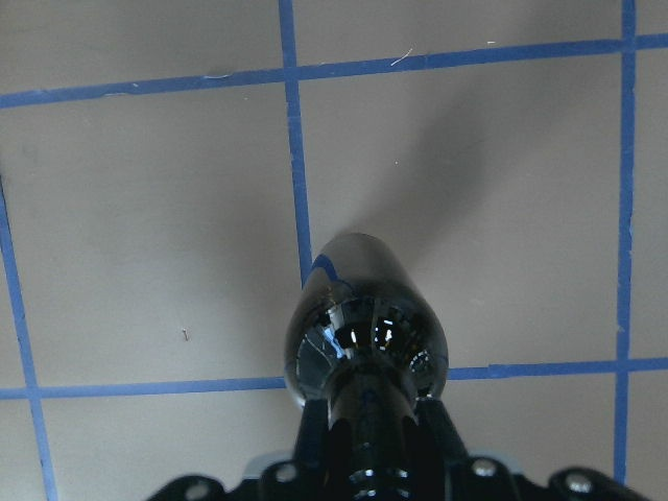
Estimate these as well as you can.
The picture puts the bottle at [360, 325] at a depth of 19 cm.
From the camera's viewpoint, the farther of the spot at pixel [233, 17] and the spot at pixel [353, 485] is the spot at pixel [233, 17].
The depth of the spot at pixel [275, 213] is 37 cm.
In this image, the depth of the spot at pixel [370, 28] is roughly 35 cm.
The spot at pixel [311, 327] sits 20 cm from the camera.
